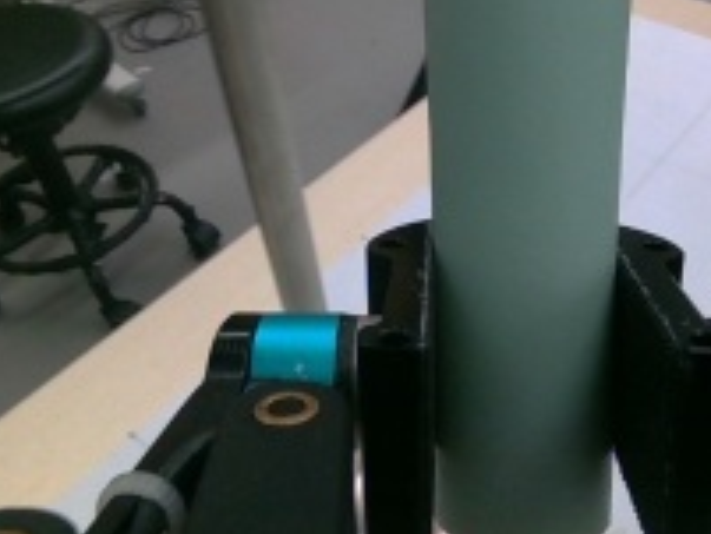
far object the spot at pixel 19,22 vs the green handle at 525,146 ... The spot at pixel 19,22
